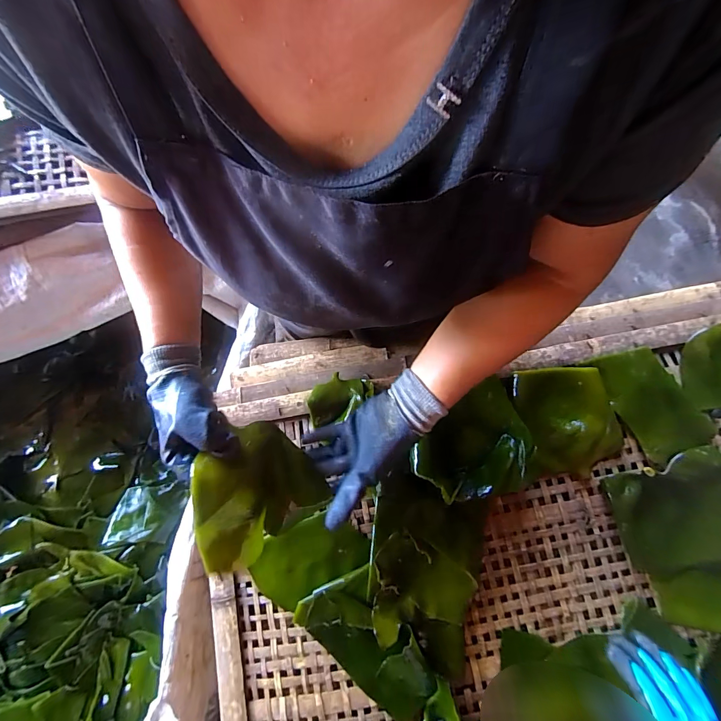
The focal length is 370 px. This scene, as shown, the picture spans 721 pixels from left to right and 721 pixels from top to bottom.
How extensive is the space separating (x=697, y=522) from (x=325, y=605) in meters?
0.55

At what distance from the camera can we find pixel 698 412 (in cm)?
55.0

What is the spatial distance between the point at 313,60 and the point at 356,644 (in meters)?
0.62

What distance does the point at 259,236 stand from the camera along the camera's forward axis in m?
0.26

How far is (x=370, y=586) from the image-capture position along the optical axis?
0.51 metres

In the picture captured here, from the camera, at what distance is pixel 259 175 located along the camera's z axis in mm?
212

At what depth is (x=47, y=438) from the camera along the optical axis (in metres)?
0.89

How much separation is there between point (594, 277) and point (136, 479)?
3.410ft

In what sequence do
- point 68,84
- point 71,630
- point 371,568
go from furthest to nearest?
point 71,630 → point 371,568 → point 68,84

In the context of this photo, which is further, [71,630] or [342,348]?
[71,630]

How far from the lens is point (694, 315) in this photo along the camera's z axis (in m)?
0.62

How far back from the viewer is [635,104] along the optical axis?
163mm

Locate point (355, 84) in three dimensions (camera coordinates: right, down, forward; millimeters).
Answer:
(-3, -132, 177)

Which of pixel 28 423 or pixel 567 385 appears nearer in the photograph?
pixel 567 385

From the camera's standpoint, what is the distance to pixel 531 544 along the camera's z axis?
1.781 feet

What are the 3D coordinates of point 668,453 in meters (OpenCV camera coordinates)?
(0.447, 0.135, 0.538)

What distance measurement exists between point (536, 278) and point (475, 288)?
0.313 feet

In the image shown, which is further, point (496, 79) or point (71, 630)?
point (71, 630)

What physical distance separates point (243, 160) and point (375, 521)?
1.591 feet

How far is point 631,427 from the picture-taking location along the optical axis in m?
0.56

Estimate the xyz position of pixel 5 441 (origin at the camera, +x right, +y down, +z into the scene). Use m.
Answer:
(-0.830, 0.190, 0.868)

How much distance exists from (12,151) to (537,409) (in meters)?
0.99

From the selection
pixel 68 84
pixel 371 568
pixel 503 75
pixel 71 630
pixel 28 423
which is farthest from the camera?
pixel 28 423
